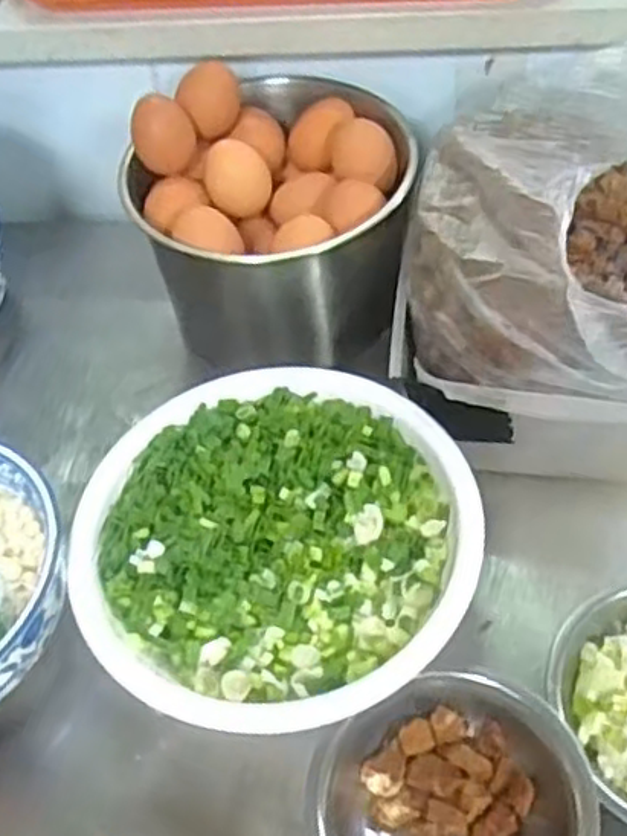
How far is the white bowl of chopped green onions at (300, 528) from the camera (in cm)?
52.0
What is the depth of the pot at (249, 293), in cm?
62.7
